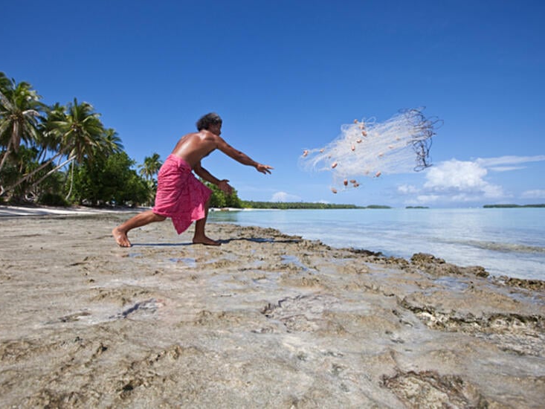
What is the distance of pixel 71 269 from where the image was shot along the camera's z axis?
121 inches

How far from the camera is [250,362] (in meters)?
1.36

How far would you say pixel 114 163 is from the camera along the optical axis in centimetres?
4148

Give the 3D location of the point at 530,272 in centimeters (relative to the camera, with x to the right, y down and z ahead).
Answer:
(365, 97, 465)

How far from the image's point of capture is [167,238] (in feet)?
22.5

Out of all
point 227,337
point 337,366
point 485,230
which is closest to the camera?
point 337,366

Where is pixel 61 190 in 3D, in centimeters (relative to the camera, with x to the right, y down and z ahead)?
(-2802, -181, 4101)

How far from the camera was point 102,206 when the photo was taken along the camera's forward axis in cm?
4472

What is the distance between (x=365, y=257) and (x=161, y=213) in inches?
129

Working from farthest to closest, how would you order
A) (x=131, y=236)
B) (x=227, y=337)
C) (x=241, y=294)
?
1. (x=131, y=236)
2. (x=241, y=294)
3. (x=227, y=337)

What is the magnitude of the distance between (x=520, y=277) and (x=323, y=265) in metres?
2.63

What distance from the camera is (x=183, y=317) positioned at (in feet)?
6.17

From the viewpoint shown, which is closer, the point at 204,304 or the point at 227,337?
the point at 227,337

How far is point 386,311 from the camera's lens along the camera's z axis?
220 cm

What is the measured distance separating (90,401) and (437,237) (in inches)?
415

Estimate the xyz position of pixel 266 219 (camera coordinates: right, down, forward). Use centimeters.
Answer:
(-50, 120, 2495)

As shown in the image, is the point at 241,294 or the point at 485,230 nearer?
the point at 241,294

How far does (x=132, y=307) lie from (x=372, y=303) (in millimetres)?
1686

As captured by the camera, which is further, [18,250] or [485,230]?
[485,230]

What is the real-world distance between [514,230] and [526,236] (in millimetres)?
2797

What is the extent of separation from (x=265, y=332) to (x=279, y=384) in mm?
524

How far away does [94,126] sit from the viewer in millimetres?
32228

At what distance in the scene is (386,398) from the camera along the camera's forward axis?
45.2 inches
